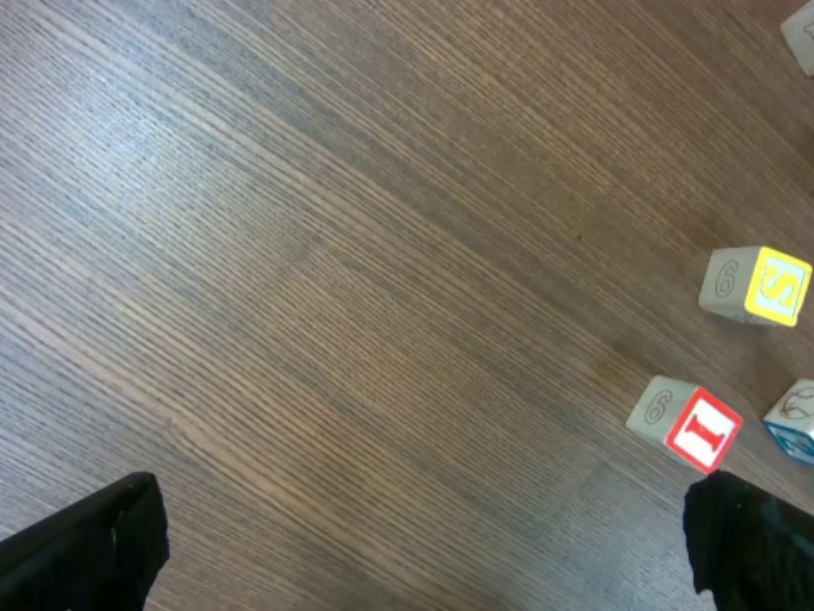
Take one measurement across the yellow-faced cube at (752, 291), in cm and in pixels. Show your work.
Physical span ≈ 3.3 cm
Edge pixels: (743, 320), (767, 248)
Span in pixels = √((767 - 743)² + (320 - 248)²) = 76 px
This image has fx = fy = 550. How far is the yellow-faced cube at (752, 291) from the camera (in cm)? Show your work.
Distance = focal length · physical span / span in pixels = 550 · 3.3 / 76 = 23.9 cm
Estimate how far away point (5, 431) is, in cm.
20.6
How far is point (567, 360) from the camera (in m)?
0.254
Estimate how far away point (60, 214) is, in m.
0.207
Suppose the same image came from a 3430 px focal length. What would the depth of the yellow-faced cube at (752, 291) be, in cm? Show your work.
Distance = focal length · physical span / span in pixels = 3430 · 3.3 / 76 = 148.9 cm
